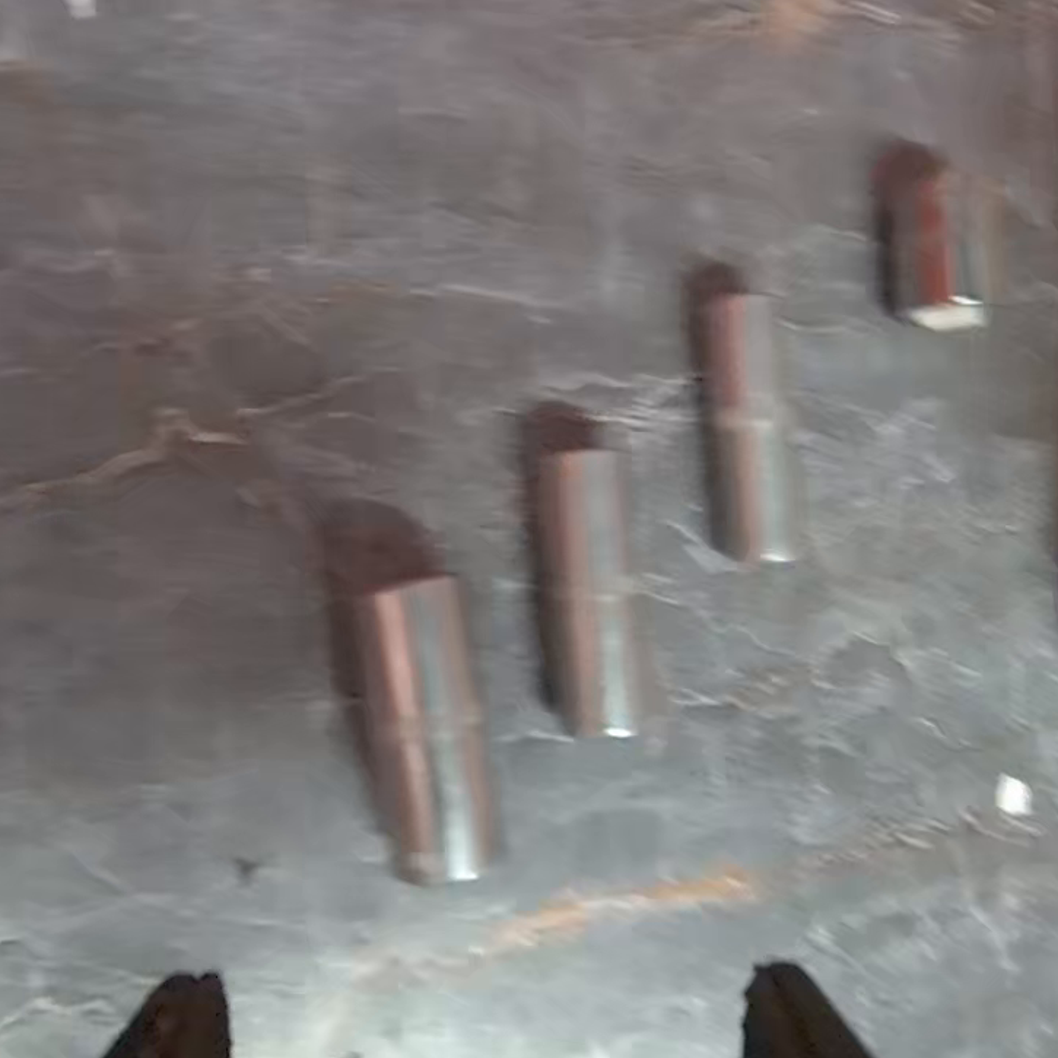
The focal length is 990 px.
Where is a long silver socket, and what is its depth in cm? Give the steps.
Pixel: (428, 762)
Edges: (369, 740), (483, 723)
Apparent size = √((483 − 369)² + (740 − 723)²) = 115 px
Real size ≈ 1.9 cm
Depth = focal length × real size ÷ apparent size = 990 × 1.9 ÷ 115 = 16.4 cm
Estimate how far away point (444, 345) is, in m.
0.185
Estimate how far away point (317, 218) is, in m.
0.182
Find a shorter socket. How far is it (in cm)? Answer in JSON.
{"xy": [584, 493], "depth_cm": 17.5}
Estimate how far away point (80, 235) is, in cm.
17.1
